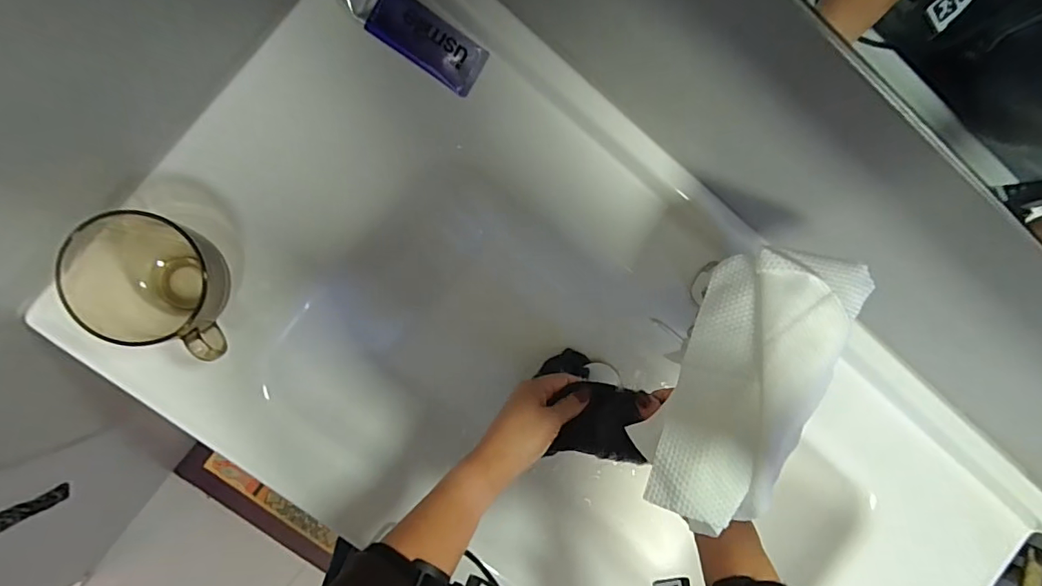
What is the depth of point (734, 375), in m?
0.331
